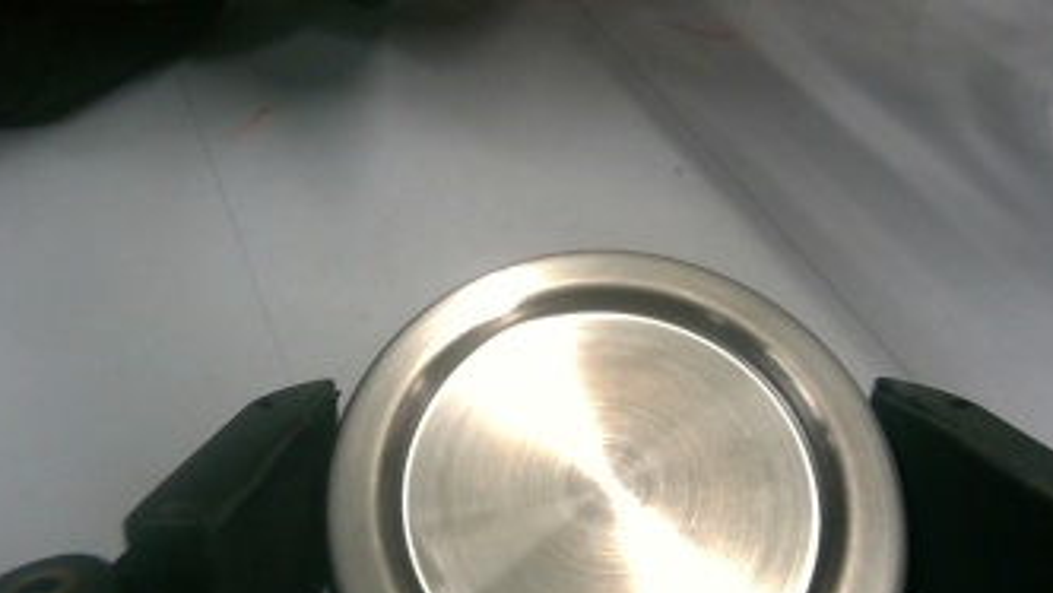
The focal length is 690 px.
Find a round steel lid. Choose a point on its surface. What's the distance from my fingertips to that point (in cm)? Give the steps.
Where the fingertips would meet: pixel (592, 420), depth: about 11.2 cm
Round steel lid: pixel (616, 527), depth: about 7.4 cm
Forward = object depth - fingertip depth = 7.4 - 11.2 = -3.8 cm
Right of the fingertips: about 0.0 cm
Down from the fingertips: about 0.9 cm
Straight-line distance = sqrt(forward^2 + right^2 + down^2) = sqrt((-3.8)^2 + 0.0^2 + 0.9^2) = 3.9 cm
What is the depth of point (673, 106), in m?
0.15
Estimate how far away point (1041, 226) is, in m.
0.13
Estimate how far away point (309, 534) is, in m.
0.08
